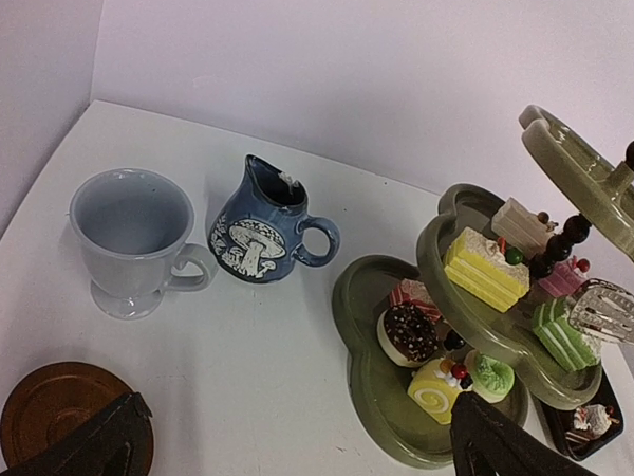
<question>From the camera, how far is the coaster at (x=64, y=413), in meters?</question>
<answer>Somewhere near 0.182m.</answer>
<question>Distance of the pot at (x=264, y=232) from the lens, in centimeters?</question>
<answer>It's roughly 31.5cm from the lens.</answer>
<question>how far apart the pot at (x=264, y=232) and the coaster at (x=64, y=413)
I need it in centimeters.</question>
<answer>~21.9cm</answer>
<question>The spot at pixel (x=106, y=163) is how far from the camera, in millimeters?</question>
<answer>Roughly 365mm.</answer>
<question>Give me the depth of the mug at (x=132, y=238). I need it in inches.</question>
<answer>Approximately 10.3in.</answer>
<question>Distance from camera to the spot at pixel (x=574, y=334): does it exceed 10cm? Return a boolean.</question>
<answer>true</answer>
